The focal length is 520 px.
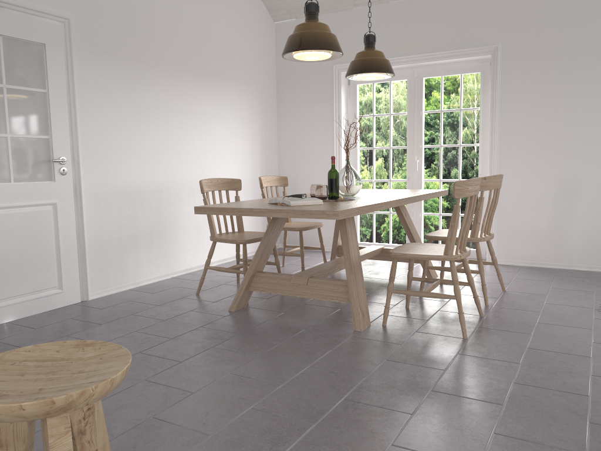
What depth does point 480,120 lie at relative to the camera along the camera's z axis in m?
5.20

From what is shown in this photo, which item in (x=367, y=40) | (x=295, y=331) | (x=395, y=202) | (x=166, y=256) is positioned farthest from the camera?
(x=166, y=256)

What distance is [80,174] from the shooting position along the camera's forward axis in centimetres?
385

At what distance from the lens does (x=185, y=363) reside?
8.68 feet

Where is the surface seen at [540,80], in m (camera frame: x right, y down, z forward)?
(2.18, -1.32, 4.73)

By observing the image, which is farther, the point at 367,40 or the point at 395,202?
the point at 367,40

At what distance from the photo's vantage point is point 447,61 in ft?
17.1

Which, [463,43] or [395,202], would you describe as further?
[463,43]

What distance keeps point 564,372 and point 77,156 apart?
3.42 meters

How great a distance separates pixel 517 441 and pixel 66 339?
247cm

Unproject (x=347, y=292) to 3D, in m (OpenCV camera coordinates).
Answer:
(0.30, 0.42, 3.26)

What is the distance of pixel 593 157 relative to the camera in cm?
459

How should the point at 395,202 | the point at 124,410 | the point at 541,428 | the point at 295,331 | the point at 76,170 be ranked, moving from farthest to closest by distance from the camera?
the point at 76,170 → the point at 395,202 → the point at 295,331 → the point at 124,410 → the point at 541,428

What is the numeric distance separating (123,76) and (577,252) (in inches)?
166

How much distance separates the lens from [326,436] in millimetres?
1913

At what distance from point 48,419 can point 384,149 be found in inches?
195

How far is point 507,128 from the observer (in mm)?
4914

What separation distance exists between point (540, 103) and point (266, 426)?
407cm

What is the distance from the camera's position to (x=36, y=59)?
11.6 ft

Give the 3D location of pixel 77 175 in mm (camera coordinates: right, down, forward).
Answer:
(-1649, -371, 3844)

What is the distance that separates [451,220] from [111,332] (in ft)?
7.03

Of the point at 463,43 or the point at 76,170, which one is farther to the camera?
the point at 463,43

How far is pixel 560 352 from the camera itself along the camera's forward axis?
2.71 m
